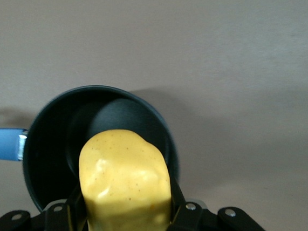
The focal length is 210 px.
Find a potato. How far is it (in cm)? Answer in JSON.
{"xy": [125, 179], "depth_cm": 11.9}
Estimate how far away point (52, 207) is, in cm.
11.3
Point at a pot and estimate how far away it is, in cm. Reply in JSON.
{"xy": [49, 158], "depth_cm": 26.6}
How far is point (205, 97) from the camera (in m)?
0.280
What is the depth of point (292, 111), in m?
0.268
